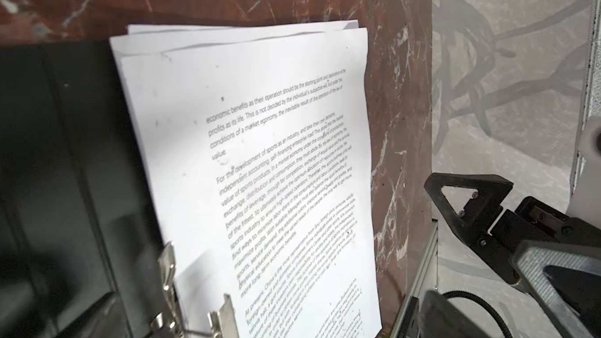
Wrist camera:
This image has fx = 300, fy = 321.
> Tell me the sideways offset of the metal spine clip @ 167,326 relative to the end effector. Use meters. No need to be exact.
left by 0.04 m
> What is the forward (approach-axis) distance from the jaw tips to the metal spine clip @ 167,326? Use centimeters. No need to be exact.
approx. 2 cm
